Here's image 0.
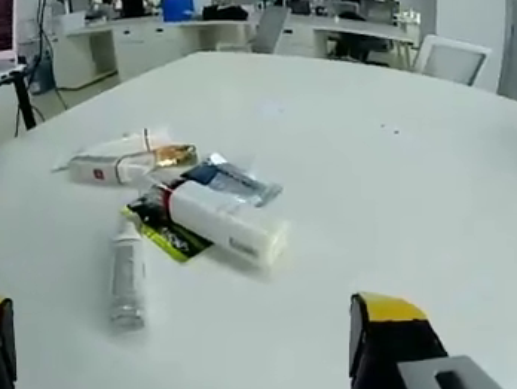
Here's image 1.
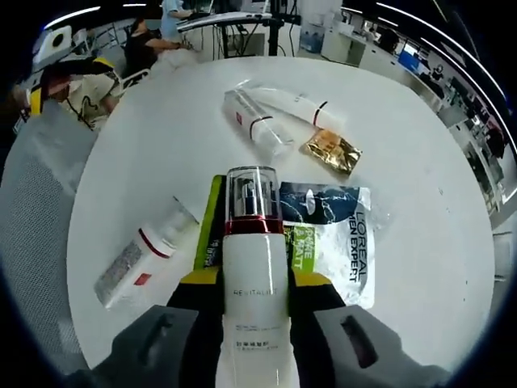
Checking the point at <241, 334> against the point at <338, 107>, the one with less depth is the point at <241, 334>.
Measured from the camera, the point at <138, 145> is 0.6 feet away.
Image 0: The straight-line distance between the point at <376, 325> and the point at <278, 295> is 0.6 feet.
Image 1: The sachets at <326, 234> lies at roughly 0.4 feet from the camera.
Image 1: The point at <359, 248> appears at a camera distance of 0.4 feet.
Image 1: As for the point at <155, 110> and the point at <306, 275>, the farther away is the point at <155, 110>.
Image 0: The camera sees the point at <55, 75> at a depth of 9.8 feet.
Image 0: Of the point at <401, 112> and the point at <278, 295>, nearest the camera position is the point at <278, 295>.
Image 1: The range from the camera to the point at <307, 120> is 0.7 feet.
